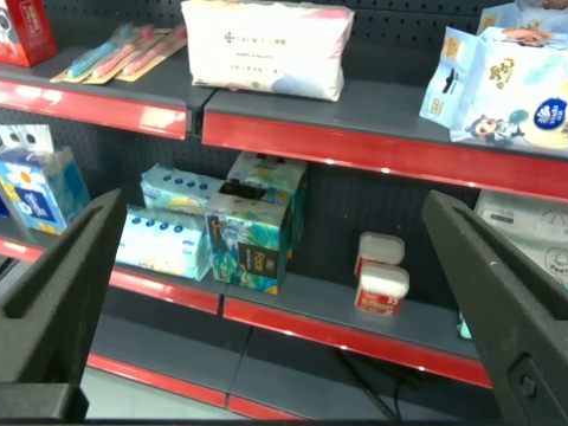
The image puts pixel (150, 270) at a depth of 0.735 metres.
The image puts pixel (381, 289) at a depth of 0.692 metres.
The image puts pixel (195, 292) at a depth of 0.722 metres.
